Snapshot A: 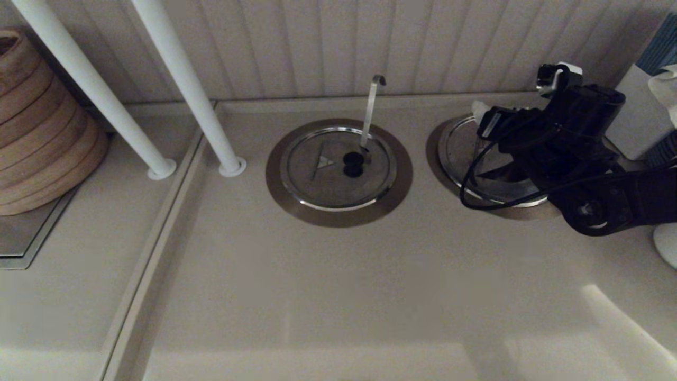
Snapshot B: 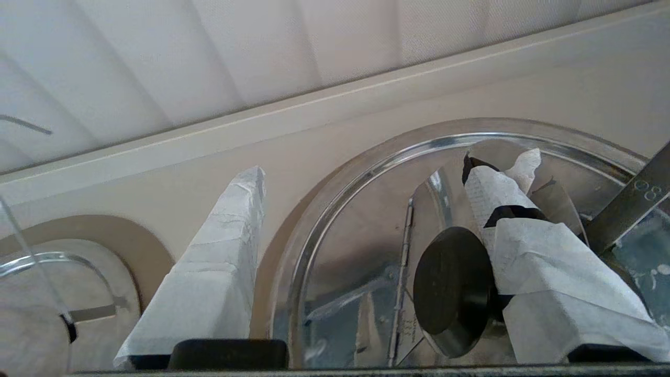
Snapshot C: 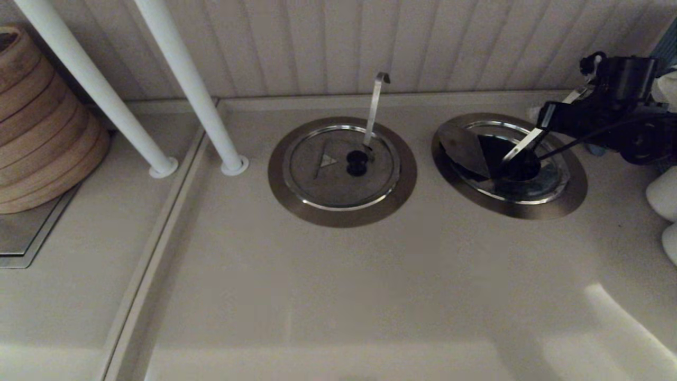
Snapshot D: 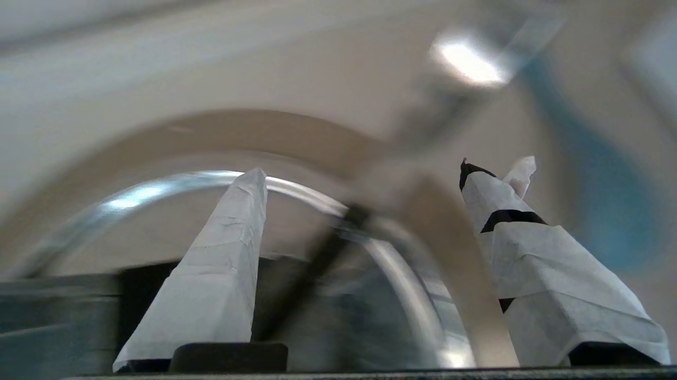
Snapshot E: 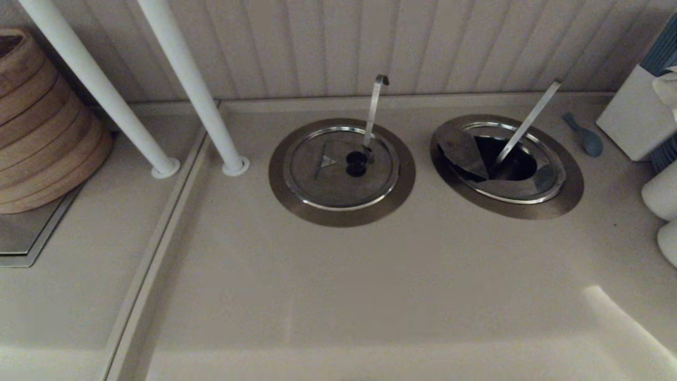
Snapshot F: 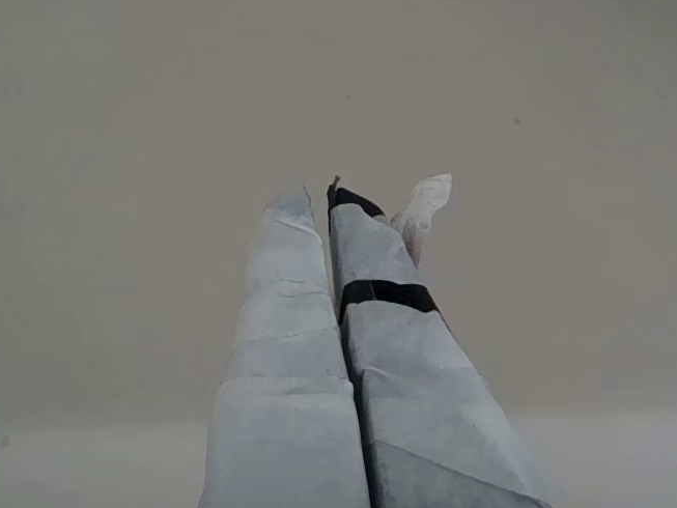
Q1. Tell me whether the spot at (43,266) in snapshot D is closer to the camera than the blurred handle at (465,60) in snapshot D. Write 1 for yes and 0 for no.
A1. 1

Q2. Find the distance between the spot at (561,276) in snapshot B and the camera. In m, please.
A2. 0.070

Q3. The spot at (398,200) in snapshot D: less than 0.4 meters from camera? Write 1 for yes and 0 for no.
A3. 1

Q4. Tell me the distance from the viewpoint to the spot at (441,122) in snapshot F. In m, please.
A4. 0.231

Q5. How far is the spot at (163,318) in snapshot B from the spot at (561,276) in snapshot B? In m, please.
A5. 0.081

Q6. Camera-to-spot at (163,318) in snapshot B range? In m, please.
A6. 0.064

